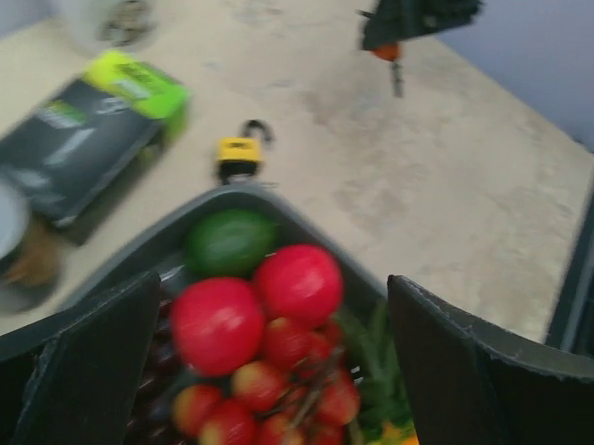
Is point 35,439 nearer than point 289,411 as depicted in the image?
Yes

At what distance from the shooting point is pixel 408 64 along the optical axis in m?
0.600

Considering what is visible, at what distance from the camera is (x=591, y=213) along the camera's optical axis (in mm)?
570

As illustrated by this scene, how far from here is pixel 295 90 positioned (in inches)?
20.32

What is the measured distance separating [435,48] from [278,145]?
356mm

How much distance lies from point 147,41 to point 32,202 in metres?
0.266

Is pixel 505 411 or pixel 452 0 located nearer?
pixel 505 411

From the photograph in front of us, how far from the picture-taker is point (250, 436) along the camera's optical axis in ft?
0.908

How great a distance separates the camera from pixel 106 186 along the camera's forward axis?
34.2 centimetres

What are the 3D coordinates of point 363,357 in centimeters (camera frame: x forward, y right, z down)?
(31.7, 5.3, 11.0)

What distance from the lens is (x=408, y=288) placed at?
0.415 ft

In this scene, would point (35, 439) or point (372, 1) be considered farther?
point (372, 1)

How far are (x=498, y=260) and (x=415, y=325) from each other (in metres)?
0.428

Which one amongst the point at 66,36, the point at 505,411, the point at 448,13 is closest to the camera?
the point at 505,411

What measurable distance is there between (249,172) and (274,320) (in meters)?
0.182

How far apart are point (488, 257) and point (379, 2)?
0.321 metres

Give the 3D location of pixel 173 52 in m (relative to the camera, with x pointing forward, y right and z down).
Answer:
(0.490, -0.156, -0.216)

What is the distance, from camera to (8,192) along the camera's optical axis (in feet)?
0.856

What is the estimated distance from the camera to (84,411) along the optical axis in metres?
0.093

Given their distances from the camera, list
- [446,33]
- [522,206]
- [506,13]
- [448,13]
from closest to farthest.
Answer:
[448,13] → [522,206] → [506,13] → [446,33]

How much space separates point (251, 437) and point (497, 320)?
0.316m

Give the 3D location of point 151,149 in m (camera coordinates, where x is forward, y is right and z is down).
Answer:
(0.386, -0.145, -0.073)

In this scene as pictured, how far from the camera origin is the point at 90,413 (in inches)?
3.78
